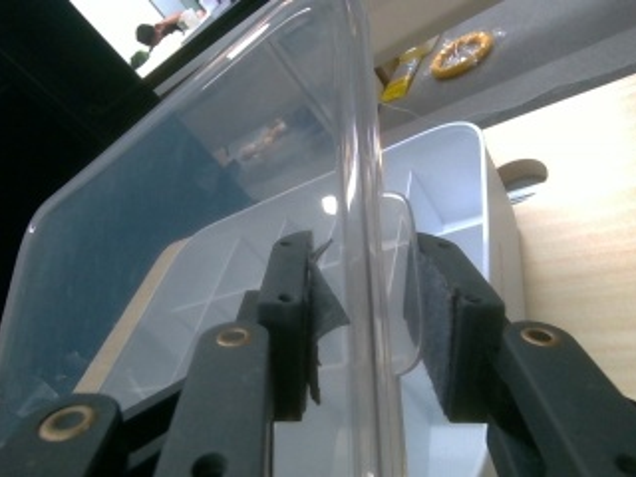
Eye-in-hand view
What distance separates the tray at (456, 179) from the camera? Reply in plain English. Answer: In camera coordinates, the tray at (456, 179) has a depth of 0.310 m.
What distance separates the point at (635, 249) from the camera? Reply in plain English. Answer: In camera coordinates, the point at (635, 249) has a depth of 0.238 m.
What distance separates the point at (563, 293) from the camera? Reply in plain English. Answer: In camera coordinates, the point at (563, 293) has a depth of 0.247 m.
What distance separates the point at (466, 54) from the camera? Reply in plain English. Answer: In camera coordinates, the point at (466, 54) has a depth of 1.555 m.
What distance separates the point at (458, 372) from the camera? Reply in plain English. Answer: In camera coordinates, the point at (458, 372) has a depth of 0.076 m.
